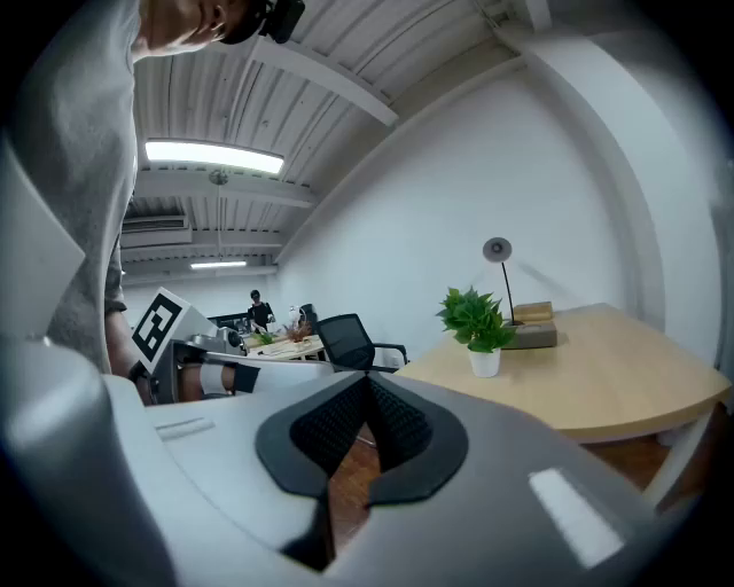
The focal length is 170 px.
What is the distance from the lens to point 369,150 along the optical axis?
4.938 feet

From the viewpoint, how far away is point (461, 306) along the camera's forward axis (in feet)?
1.510

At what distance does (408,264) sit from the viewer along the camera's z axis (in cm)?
150.2

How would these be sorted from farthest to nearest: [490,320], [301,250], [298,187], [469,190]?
[301,250]
[298,187]
[469,190]
[490,320]

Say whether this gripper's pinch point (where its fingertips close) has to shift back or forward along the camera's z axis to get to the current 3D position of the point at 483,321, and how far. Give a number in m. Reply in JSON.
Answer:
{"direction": "forward", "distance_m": 0.324}

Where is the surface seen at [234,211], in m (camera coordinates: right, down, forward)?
(-2.303, -1.370, 2.374)

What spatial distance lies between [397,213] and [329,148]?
1289 millimetres

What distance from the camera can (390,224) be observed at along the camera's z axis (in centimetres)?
158.8

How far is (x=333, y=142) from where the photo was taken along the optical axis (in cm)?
165.8

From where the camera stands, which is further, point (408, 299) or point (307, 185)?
point (307, 185)

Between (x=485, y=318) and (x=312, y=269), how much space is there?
9.095 feet

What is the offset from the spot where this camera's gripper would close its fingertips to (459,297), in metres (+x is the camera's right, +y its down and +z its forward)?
(0.278, -0.034, 0.376)

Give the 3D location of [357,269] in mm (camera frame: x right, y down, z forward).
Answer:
(-135, -250, 2010)

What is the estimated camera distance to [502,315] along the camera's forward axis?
0.984 meters

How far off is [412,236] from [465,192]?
555mm

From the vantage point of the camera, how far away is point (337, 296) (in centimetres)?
237.6

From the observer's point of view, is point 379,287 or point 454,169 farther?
point 379,287

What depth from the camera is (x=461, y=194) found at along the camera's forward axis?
1081mm

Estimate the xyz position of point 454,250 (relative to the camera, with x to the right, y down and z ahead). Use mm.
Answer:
(640, -304, 1193)

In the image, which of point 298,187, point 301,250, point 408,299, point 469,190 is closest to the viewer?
point 469,190

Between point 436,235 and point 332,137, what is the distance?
165.8cm

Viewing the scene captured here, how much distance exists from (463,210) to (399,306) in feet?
3.248

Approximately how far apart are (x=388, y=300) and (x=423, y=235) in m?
0.718

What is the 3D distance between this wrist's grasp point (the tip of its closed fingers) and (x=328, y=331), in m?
1.292

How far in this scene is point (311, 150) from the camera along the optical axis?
170.1cm

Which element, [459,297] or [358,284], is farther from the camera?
[358,284]

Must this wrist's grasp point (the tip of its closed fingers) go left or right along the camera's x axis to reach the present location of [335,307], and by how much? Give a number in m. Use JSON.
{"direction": "left", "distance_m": 0.472}
